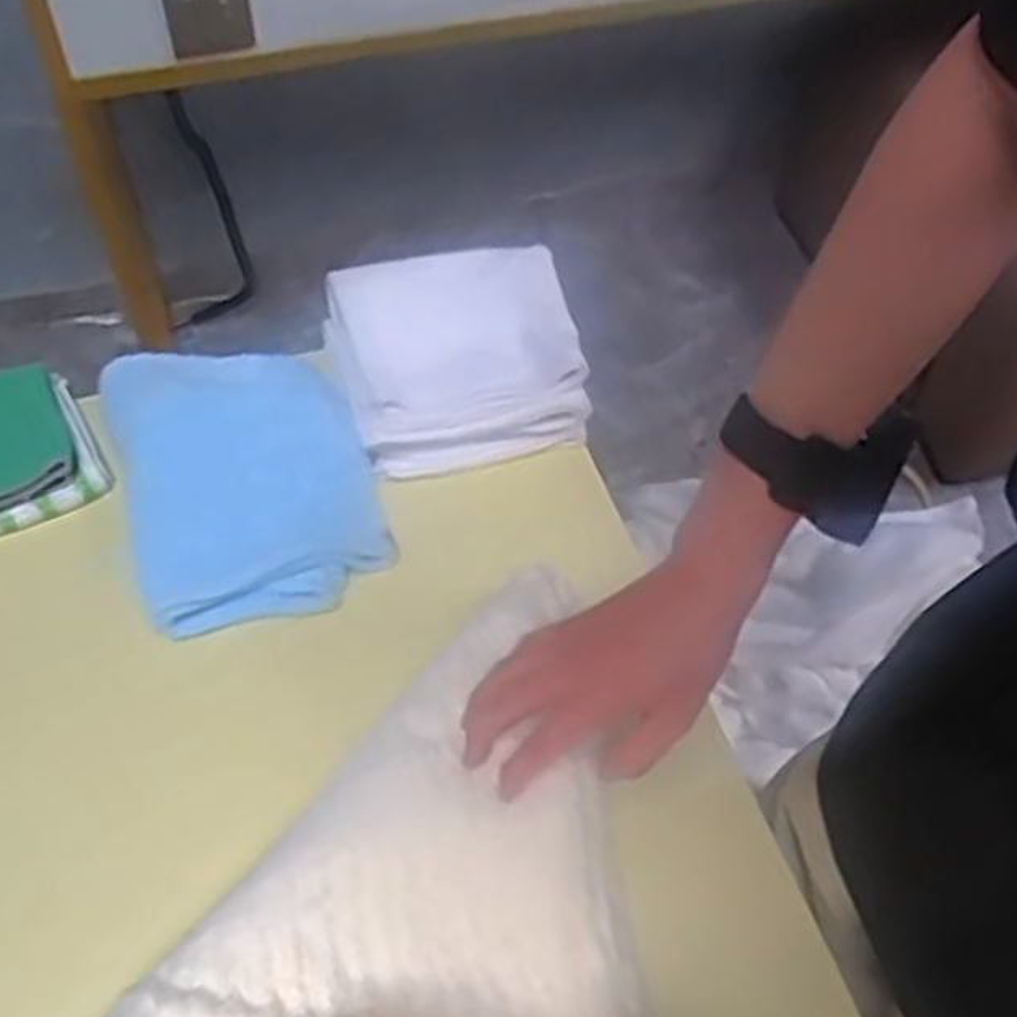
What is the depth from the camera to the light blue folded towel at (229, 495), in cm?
76.2
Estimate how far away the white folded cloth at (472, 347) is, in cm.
80.0
